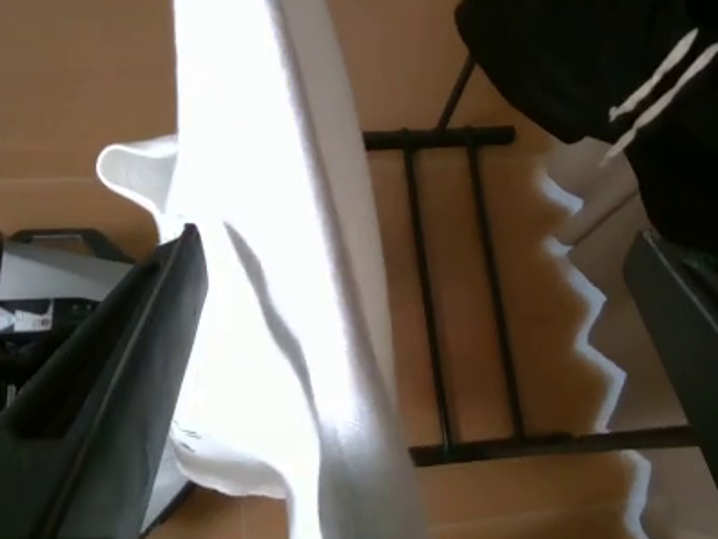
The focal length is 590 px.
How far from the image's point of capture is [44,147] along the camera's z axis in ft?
4.324

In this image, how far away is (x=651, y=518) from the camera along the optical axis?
1180 millimetres

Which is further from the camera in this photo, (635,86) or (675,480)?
(675,480)

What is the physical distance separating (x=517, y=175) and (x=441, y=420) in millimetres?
579

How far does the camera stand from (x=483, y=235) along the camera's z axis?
1.286m

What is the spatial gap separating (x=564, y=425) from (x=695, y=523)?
301 millimetres

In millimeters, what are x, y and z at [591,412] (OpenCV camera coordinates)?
(487, 299, 1212)

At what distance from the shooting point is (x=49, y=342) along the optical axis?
1097mm

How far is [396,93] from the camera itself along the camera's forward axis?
53.90 inches

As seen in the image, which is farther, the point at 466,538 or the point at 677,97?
the point at 466,538

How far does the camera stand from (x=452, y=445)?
117.2 centimetres

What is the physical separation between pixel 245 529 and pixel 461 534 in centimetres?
42.1

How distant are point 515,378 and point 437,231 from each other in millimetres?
355

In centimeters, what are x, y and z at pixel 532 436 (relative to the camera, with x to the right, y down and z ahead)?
(35.4, 34.1, 118.9)

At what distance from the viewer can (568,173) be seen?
1310 millimetres

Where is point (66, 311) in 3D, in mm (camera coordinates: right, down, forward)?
(-583, 82, 1175)

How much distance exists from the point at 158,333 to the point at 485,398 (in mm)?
1157

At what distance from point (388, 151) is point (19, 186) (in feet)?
2.672

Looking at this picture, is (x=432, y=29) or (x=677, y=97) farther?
(x=432, y=29)

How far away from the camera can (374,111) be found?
135.6 cm

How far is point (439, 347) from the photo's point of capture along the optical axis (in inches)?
48.01
